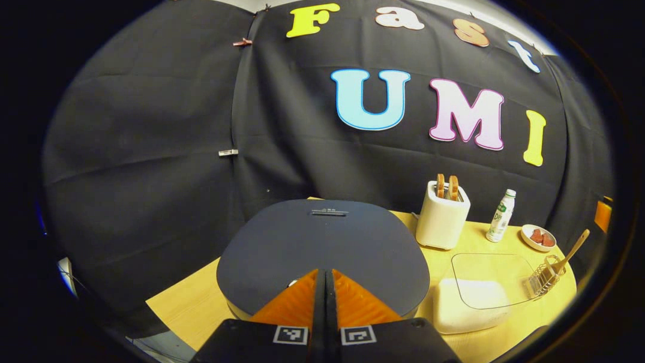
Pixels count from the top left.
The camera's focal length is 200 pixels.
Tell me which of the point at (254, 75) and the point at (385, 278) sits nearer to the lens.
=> the point at (385, 278)
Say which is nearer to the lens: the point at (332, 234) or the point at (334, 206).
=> the point at (332, 234)
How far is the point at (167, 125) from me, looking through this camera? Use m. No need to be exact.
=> 0.54 metres
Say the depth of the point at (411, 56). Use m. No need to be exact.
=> 0.59 metres
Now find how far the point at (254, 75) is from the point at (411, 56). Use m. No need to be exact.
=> 0.76 metres
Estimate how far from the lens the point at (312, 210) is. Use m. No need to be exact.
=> 0.27 metres
